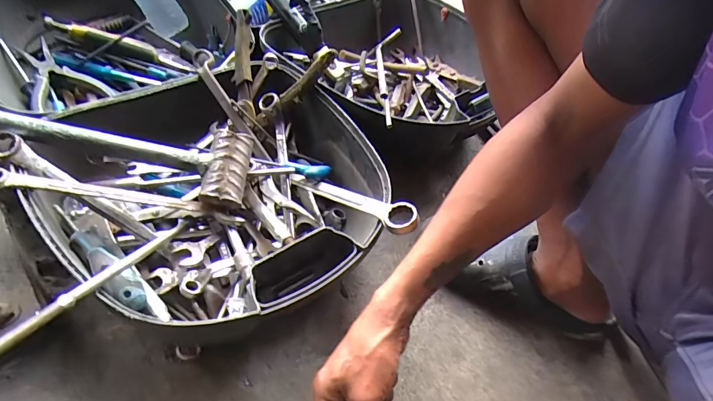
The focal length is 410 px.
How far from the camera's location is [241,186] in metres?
0.498

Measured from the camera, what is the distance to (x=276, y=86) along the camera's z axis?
65.2 cm

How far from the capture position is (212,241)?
492 mm

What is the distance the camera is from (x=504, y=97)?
43.4 centimetres

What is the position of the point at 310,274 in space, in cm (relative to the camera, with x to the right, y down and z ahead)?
(-4.9, 7.9, 44.1)

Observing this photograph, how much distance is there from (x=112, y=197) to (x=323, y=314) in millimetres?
274

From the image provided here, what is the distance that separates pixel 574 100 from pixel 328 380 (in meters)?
0.298

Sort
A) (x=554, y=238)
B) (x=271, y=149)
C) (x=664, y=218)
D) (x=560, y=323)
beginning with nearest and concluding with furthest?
(x=664, y=218) → (x=554, y=238) → (x=560, y=323) → (x=271, y=149)

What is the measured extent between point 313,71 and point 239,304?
32.2cm

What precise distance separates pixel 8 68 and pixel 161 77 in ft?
0.697

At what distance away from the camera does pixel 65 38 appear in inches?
25.30

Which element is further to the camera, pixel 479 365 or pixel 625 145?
pixel 479 365

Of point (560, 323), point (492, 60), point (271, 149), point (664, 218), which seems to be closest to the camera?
point (664, 218)

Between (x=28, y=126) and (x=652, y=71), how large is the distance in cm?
57.4

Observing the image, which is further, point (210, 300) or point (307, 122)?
point (307, 122)

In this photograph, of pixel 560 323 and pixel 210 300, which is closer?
pixel 210 300

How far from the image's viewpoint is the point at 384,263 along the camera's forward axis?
1.868 ft

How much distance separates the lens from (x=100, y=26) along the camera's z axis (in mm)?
687

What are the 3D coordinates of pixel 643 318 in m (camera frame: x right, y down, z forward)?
(0.265, 0.109, 0.381)

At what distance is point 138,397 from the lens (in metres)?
0.424

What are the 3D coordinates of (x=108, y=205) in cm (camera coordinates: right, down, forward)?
(-27.6, 0.6, 45.9)

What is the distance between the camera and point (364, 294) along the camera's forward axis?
53.6 cm

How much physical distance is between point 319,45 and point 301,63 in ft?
0.221
